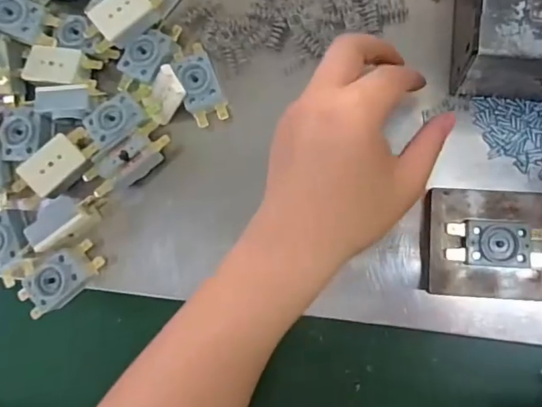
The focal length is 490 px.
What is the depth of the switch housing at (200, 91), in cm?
33.8
